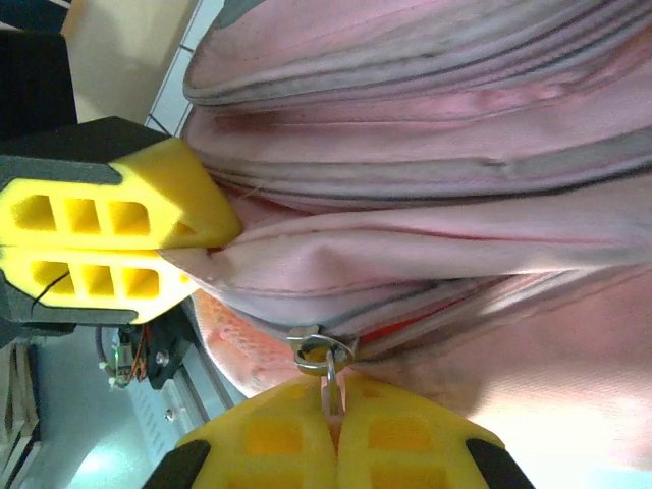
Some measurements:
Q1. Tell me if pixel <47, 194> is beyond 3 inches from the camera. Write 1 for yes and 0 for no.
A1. 1

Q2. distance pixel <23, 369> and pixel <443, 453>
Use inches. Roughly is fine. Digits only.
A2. 28

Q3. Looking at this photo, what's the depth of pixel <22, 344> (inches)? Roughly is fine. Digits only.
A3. 24

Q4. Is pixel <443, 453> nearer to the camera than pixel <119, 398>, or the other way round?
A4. pixel <443, 453>

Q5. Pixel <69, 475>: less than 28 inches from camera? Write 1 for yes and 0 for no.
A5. 1

